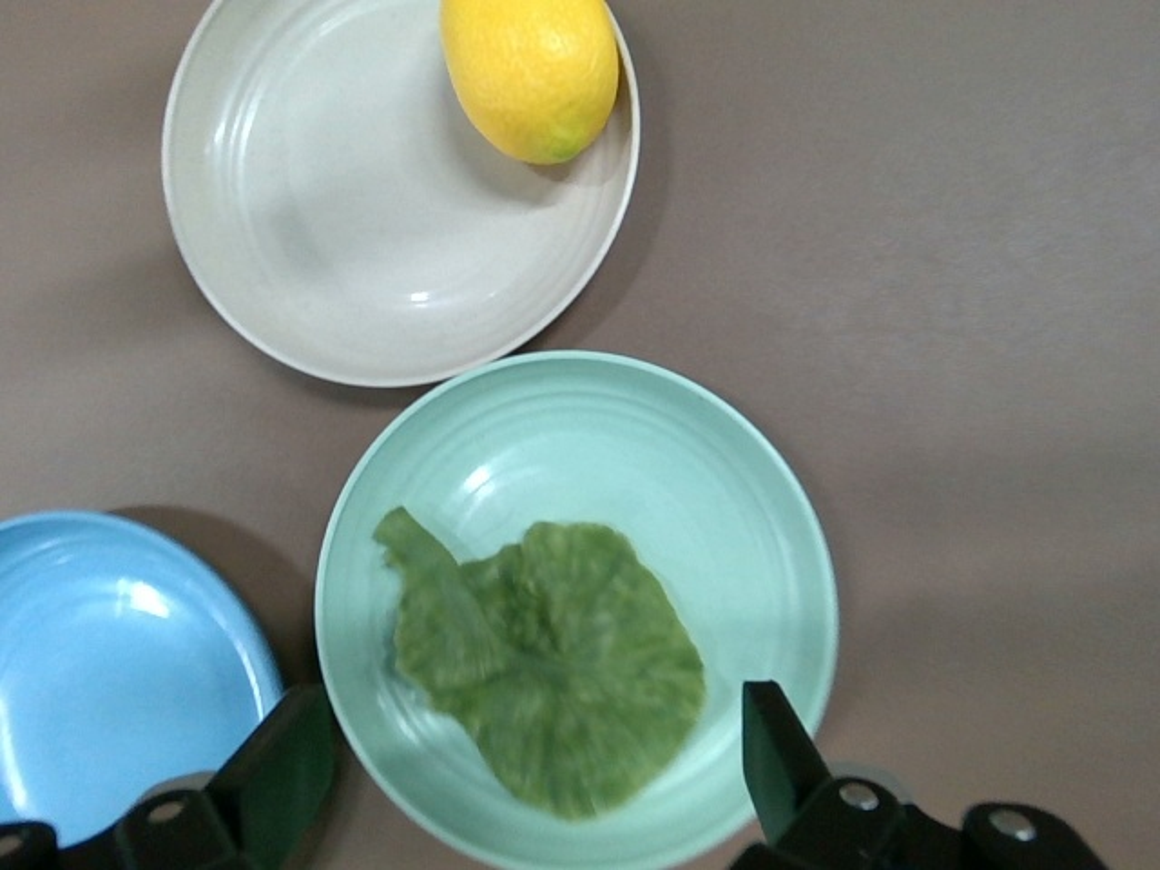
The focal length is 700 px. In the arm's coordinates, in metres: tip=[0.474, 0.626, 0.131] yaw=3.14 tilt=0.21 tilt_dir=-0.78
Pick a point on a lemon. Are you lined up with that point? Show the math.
Lemon: at (533, 64)
Where the gripper would land: (596, 601)
Gap right in the picture ≈ -0.013 m
Gap up in the picture ≈ 0.187 m
Picture right, in the arm's axes = (cos(yaw), sin(yaw)) = (cos(3.14), sin(3.14)) = (-1.000, 0.002)
Picture up, in the arm's axes = (-sin(yaw), cos(yaw)) = (-0.002, -1.000)
Move = gap right · picture right + gap up · picture up = -0.013 · (-1.000, 0.002) + 0.187 · (-0.002, -1.000) = (0.013, -0.187) m
Target = tip + move = (0.474, 0.626) + (0.013, -0.187) = (0.487, 0.439) m
Length of the move = √(0.013² + (-0.187)²) = 0.187 m
Lined up (within 0.02 m)? 0.187 ≥ 0.02, so no
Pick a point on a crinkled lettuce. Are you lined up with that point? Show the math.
Crinkled lettuce: at (553, 644)
Where the gripper would land: (596, 601)
Gap right in the picture ≈ -0.017 m
Gap up in the picture ≈ -0.016 m
Picture right, in the arm's axes = (cos(yaw), sin(yaw)) = (cos(3.14), sin(3.14)) = (-1.000, 0.002)
Picture up, in the arm's axes = (-sin(yaw), cos(yaw)) = (-0.002, -1.000)
Move = gap right · picture right + gap up · picture up = -0.017 · (-1.000, 0.002) + (-0.016) · (-0.002, -1.000) = (0.017, 0.016) m
Target = tip + move = (0.474, 0.626) + (0.017, 0.016) = (0.491, 0.642) m
Length of the move = √(0.017² + 0.016²) = 0.023 m
Lined up (within 0.02 m)? 0.023 ≥ 0.02, so no
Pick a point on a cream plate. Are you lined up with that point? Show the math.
Cream plate: at (356, 231)
Where the gripper would land: (596, 601)
Gap right in the picture ≈ -0.101 m
Gap up in the picture ≈ 0.153 m
Picture right, in the arm's axes = (cos(yaw), sin(yaw)) = (cos(3.14), sin(3.14)) = (-1.000, 0.002)
Picture up, in the arm's axes = (-sin(yaw), cos(yaw)) = (-0.002, -1.000)
Move = gap right · picture right + gap up · picture up = -0.101 · (-1.000, 0.002) + 0.153 · (-0.002, -1.000) = (0.101, -0.153) m
Target = tip + move = (0.474, 0.626) + (0.101, -0.153) = (0.575, 0.473) m
Length of the move = √(0.101² + (-0.153)²) = 0.183 m
Lined up (within 0.02 m)? 0.183 ≥ 0.02, so no
